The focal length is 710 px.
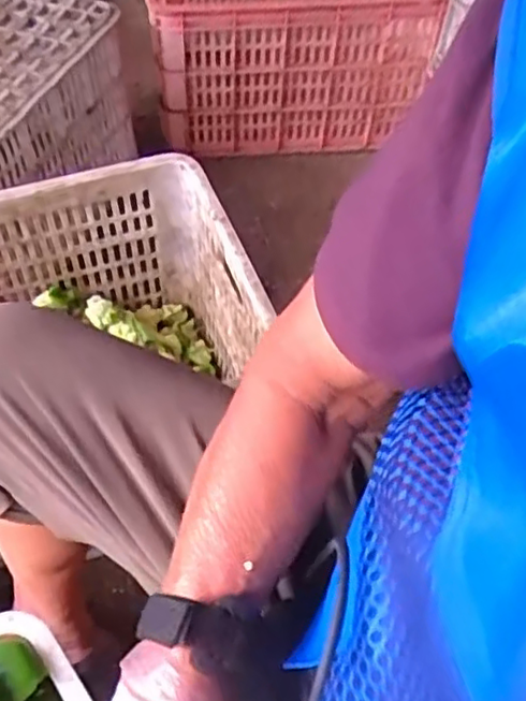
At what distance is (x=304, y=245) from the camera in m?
1.218

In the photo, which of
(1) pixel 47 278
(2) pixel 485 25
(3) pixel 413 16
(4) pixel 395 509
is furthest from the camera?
(3) pixel 413 16

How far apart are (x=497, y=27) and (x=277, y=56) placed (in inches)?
40.05

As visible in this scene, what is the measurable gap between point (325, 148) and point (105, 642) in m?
0.944

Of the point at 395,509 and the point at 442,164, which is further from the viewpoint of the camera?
the point at 395,509

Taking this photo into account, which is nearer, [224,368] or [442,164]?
[442,164]

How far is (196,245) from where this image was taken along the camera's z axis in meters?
0.944

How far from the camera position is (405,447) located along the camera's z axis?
318mm

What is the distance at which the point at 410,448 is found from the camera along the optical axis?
0.315 m

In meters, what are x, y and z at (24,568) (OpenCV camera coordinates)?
(-0.199, 0.182, 0.581)

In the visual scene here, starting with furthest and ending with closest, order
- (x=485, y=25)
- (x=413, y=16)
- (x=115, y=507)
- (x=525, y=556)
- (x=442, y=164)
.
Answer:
(x=413, y=16) → (x=115, y=507) → (x=442, y=164) → (x=485, y=25) → (x=525, y=556)

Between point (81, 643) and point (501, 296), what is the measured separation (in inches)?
24.08

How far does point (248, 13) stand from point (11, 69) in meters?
0.377

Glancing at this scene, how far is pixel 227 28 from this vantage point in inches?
44.16

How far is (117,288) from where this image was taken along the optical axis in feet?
3.328

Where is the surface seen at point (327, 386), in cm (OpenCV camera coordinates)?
(3.4, 1.9, 37.3)

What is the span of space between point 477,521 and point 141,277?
2.699 ft

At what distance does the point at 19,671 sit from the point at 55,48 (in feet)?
2.807

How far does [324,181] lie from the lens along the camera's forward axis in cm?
130.5

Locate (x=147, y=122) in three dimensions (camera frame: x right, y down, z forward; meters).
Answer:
(-0.224, -0.441, 1.371)

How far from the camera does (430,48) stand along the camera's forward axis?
3.900ft

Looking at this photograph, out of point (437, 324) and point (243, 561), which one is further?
point (243, 561)

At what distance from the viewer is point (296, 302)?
39.5 cm
